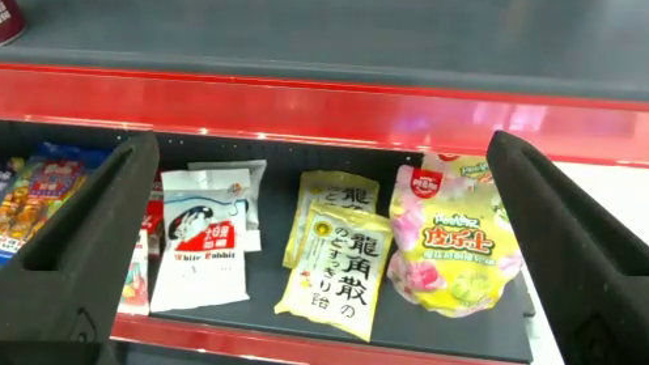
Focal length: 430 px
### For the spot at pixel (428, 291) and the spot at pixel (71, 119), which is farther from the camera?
the spot at pixel (428, 291)

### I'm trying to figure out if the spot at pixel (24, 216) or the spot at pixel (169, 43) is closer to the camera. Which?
the spot at pixel (169, 43)

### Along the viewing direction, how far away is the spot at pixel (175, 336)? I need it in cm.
approx. 61.1 centimeters

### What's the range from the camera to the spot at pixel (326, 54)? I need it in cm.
approx. 27.4 centimeters

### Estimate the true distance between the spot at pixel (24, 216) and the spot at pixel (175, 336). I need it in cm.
approx. 31.6 centimeters

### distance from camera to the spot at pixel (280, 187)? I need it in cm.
approx. 74.9 centimeters

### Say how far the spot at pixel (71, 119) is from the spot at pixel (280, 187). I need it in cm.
approx. 48.9 centimeters

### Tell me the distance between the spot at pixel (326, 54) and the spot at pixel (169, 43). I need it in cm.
approx. 10.6 centimeters

